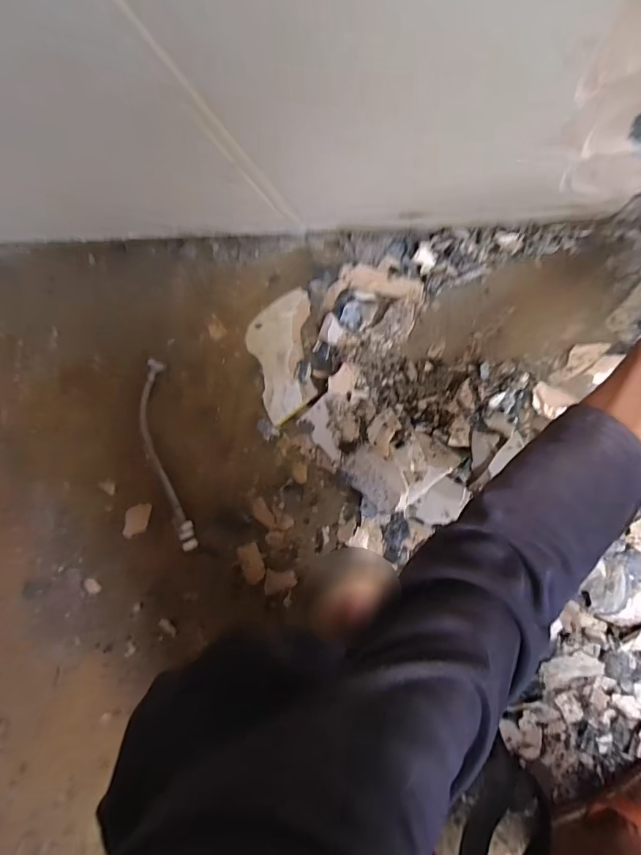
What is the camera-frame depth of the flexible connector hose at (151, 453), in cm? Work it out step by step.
Edges: (150, 358), (185, 552)
Actual size parallel to the image plane ~ 25.1 cm
Size in the image = sqrt((185 - 150)**2 + (552 - 358)**2) = 197 px
Focal length ~ 440 px
Distance = focal length * actual size / size in the image = 440 * 25.1 / 197 = 56.1 cm
